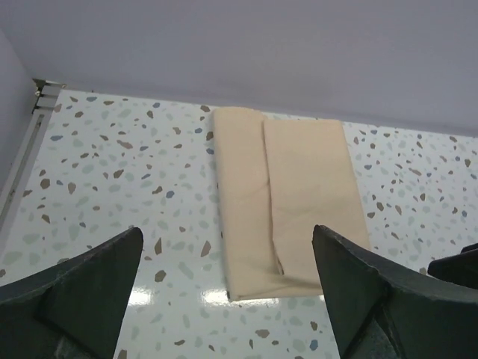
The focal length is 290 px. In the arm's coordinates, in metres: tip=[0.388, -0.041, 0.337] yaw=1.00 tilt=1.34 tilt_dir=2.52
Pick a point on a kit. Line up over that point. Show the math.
Kit: at (287, 187)
Spot straight below the gripper: (196, 300)
Gap right in the picture ~ 0.144 m
Gap up in the picture ~ 0.181 m
Picture right, in the arm's axes = (cos(yaw), sin(yaw)) = (cos(1.00), sin(1.00)) = (0.540, 0.841)
Picture up, in the arm's axes = (-sin(yaw), cos(yaw)) = (-0.841, 0.540)
Move = gap right * picture right + gap up * picture up = 0.144 * (0.540, 0.841) + 0.181 * (-0.841, 0.540) = (-0.074, 0.219) m
New position = tip + move = (0.388, -0.041) + (-0.074, 0.219) = (0.314, 0.178) m
Distance to move = sqrt((-0.074)**2 + 0.219**2) = 0.231 m
Lined up already (within 0.02 m)? 0.231 >= 0.02, so no
